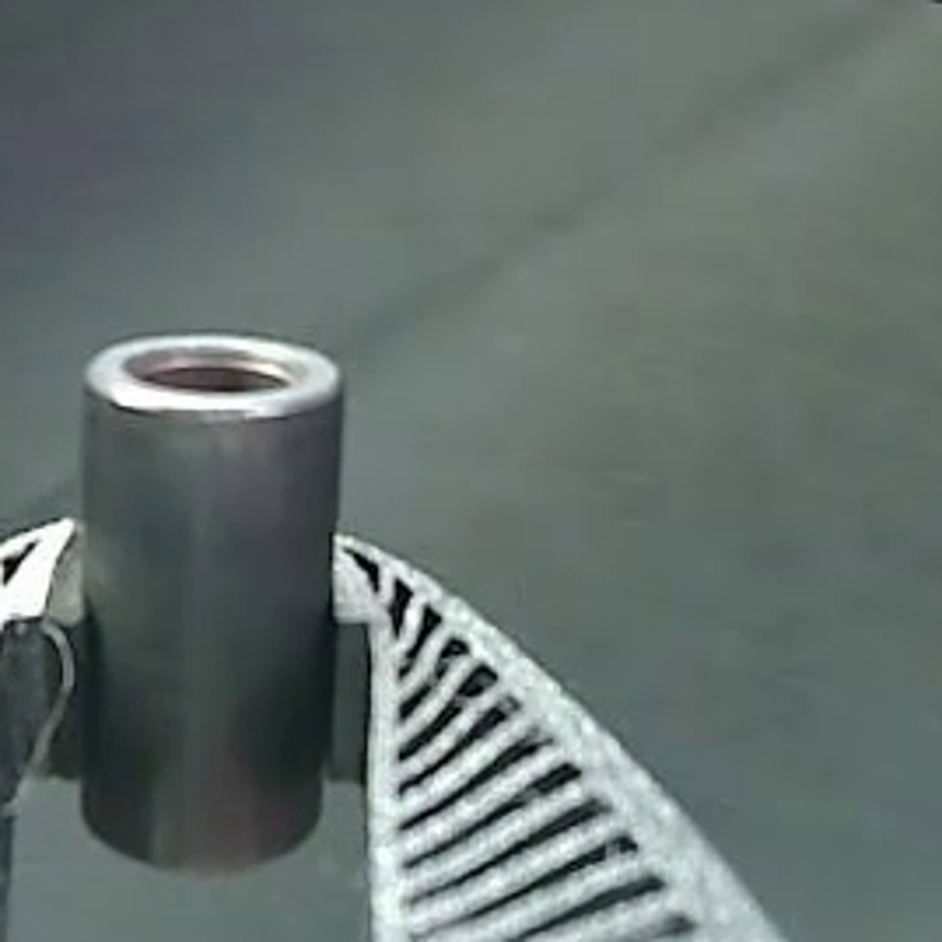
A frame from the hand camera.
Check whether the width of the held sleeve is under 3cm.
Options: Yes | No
Yes

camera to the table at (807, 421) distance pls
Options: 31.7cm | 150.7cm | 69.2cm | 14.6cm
31.7cm

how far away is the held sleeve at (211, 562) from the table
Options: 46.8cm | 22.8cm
22.8cm

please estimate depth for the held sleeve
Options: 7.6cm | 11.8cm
11.8cm

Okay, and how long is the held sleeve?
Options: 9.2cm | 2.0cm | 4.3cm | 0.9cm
4.3cm

